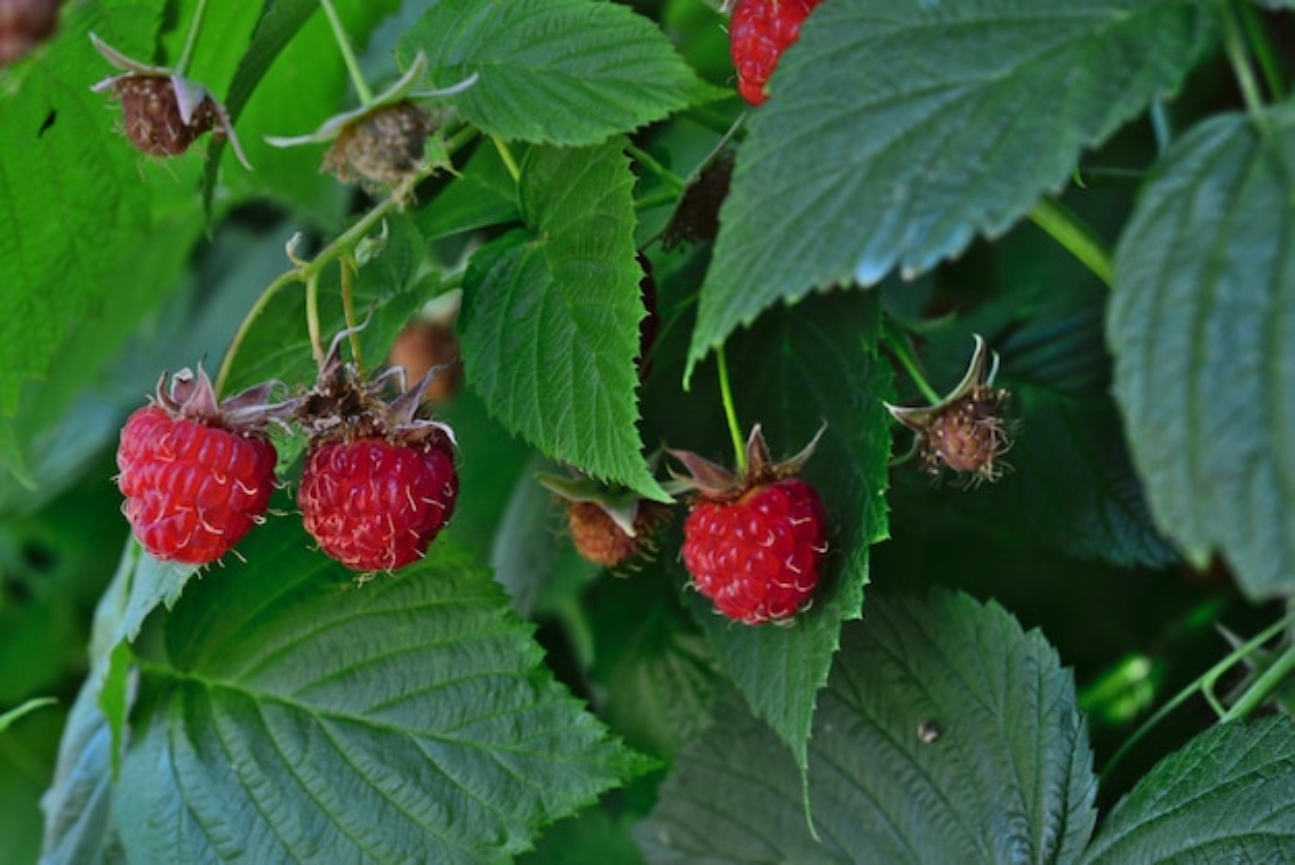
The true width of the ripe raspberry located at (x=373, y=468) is 2 cm.
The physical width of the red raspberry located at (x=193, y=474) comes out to 2 cm.
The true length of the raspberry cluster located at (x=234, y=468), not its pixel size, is 4 cm.
